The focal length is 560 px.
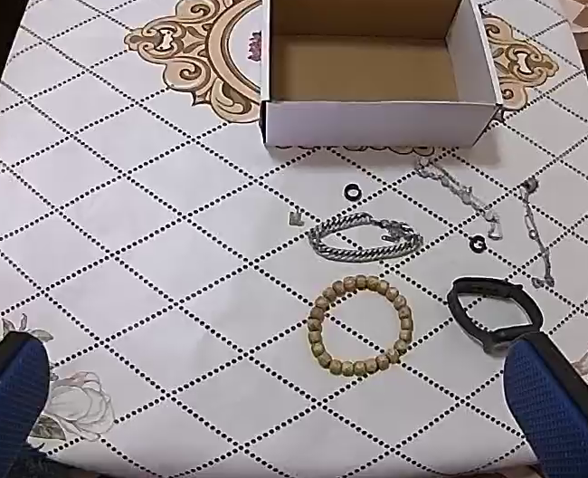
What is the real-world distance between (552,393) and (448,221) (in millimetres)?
346

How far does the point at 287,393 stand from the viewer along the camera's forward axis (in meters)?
0.381

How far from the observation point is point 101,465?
35.9 cm

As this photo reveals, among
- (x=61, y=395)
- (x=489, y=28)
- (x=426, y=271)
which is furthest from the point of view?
(x=489, y=28)

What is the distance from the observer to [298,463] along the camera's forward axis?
0.366m

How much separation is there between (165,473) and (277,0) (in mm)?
378

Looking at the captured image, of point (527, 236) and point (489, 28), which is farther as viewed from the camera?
point (489, 28)

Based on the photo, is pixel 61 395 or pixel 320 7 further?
pixel 320 7

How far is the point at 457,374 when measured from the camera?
0.391m

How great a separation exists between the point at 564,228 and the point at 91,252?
1.263 feet

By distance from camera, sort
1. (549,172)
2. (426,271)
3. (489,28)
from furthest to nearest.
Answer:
(489,28) > (549,172) > (426,271)

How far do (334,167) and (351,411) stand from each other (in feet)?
0.617

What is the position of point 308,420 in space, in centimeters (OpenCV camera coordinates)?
(1.1, 12.8, 37.6)

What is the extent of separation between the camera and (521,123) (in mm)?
461

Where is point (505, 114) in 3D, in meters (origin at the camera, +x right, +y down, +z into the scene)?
(0.190, -0.107, 0.463)

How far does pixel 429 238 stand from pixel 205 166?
18.4 cm

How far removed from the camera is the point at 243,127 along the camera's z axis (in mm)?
445

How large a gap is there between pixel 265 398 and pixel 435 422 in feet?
0.405

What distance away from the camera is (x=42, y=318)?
386mm

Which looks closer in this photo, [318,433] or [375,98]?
[318,433]

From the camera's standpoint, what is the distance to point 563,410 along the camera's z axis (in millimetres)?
90

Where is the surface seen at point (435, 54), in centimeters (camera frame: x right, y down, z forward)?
(13.1, -16.6, 47.6)

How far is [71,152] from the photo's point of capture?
1.409 ft
